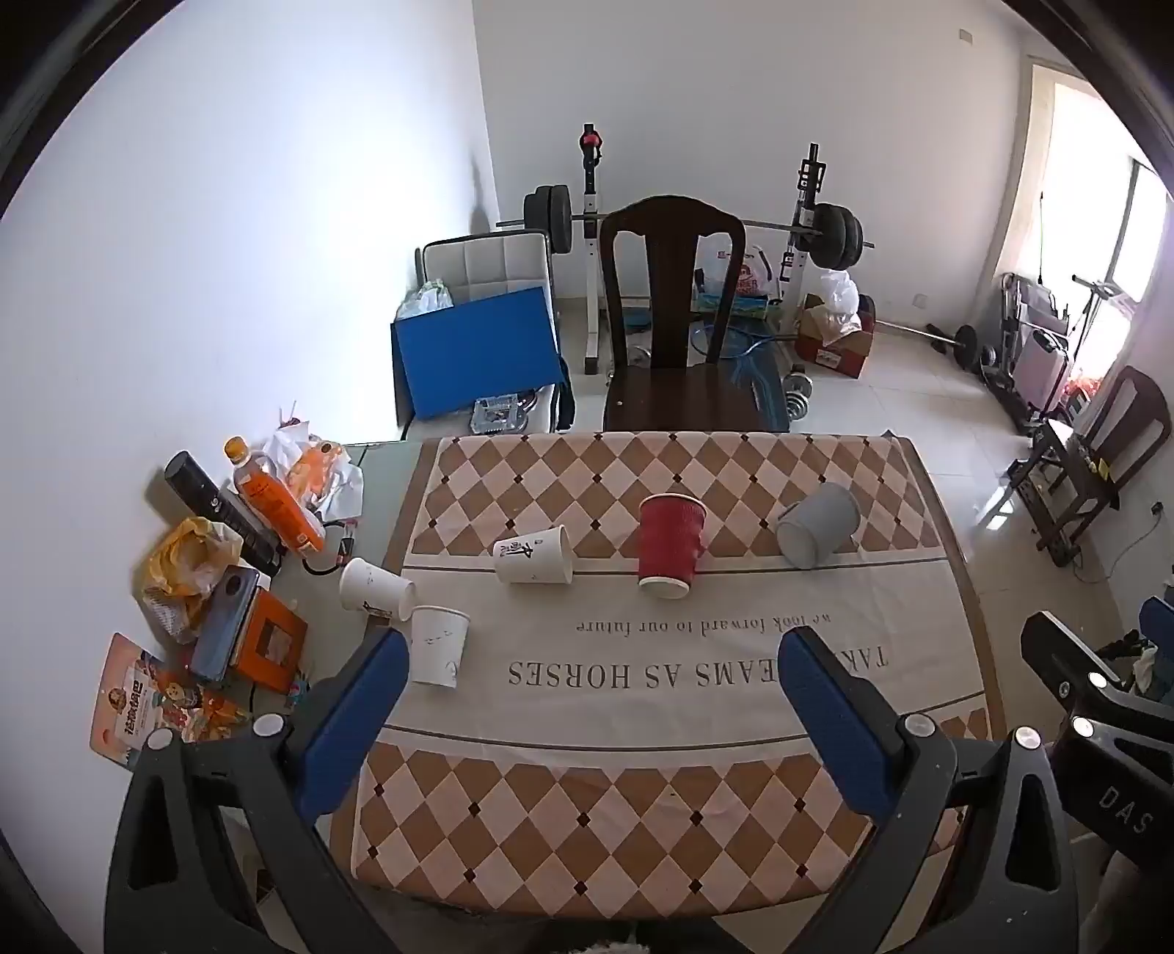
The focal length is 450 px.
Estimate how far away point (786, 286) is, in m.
1.978
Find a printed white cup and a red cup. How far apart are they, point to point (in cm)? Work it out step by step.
Printed white cup: at (534, 556), depth ≈ 54.1 cm
Red cup: at (670, 545), depth ≈ 53.6 cm
Difference in the image plane ≈ 16.4 cm
Depth difference = 54.1 − 53.6 = 0.5 cm
Total distance = √(difference in the image plane² + depth difference²) = √(16.4² + 0.5²) = 16.4 cm
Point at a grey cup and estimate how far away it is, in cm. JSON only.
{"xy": [819, 525], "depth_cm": 52.4}
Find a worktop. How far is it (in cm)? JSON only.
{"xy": [947, 661], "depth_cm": 45.6}
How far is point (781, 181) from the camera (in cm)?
173.1
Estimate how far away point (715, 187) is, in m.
1.816
